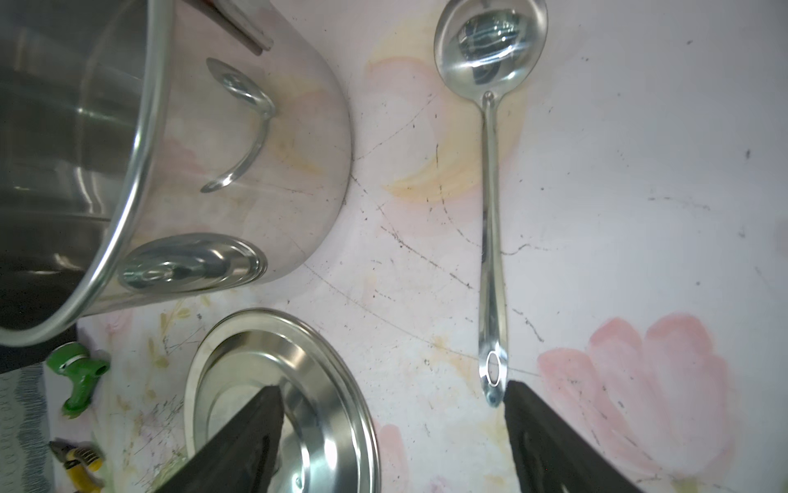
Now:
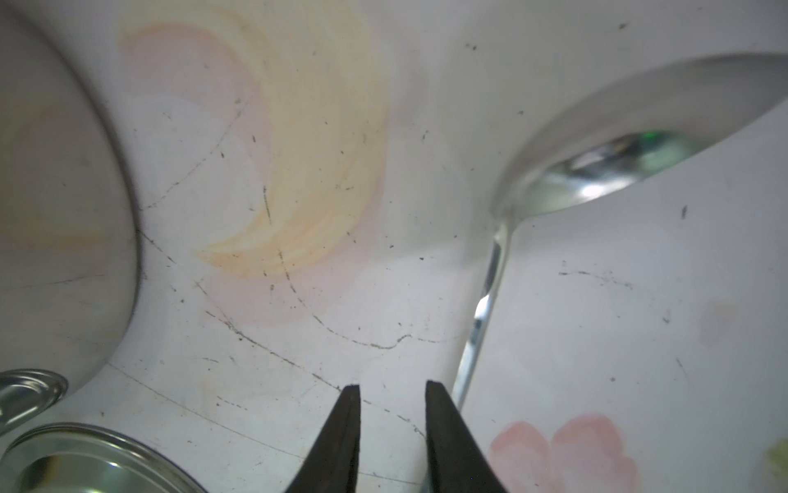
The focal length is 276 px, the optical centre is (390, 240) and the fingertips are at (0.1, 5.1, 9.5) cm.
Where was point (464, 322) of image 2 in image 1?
[571, 236]
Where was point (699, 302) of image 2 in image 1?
[771, 219]
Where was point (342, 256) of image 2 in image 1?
[484, 187]
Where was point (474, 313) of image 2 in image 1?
[579, 229]
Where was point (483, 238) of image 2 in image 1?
[591, 174]
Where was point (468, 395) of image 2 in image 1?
[570, 295]
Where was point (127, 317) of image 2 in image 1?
[326, 230]
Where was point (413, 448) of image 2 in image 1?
[525, 338]
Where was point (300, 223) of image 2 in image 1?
[458, 166]
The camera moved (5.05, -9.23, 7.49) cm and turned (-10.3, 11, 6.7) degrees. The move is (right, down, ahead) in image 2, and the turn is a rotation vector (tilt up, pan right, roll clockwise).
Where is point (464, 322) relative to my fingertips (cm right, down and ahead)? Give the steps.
Match in image 1: (571, 236)
Lens distortion: small
Without the rotation = (571, 236) rotated by (10.3, -11, -6.7) degrees = (502, 172)
Shift in y = 172 - 322 = -150 px
Pixels from centre = 172 - 240 = -68 px
Depth = (focal length · move down - pixels from centre · move ahead) / shift = (276 · (-9.23) - (-68) · 7.49) / (-150) = (-2547.48 - (-509.32)) / (-150) = -2038.16 / (-150) = 13.6 cm
Right of the camera ≈ 3.7 cm
Down from the camera ≈ 3.7 cm
Offset = (right, down, depth) - fingertips = (3.7, 3.7, 13.6) - (0.1, 5.1, 9.5) = (3.6, -1.4, 4.1) cm
Between the fingers? no
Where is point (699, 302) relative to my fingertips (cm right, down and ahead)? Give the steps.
Match in image 1: (771, 219)
Lens distortion: small
Without the rotation = (771, 219) rotated by (10.3, -11, -6.7) degrees = (652, 142)
Shift in y = 142 - 302 = -160 px
Pixels from centre = 142 - 240 = -98 px
Depth = (focal length · move down - pixels from centre · move ahead) / shift = (276 · (-9.23) - (-98) · 7.49) / (-160) = (-2547.48 - (-734.02)) / (-160) = -1813.46 / (-160) = 11.3 cm
Right of the camera ≈ 12.7 cm
Down from the camera ≈ 2.4 cm
Offset = (right, down, depth) - fingertips = (12.7, 2.4, 11.3) - (0.1, 5.1, 9.5) = (12.6, -2.7, 1.8) cm
Between the fingers? no
